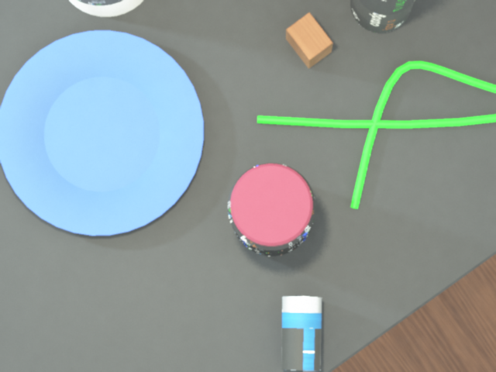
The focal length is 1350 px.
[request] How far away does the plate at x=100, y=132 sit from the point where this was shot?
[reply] 46.0 inches.
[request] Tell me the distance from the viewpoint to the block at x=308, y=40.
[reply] 44.8 inches.
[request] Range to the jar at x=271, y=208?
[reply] 41.6 inches.
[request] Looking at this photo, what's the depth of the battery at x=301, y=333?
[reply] 43.9 inches.
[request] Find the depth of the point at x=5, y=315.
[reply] 45.6 inches.
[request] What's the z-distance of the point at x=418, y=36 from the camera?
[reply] 46.2 inches.
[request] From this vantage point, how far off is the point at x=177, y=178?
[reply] 45.4 inches.
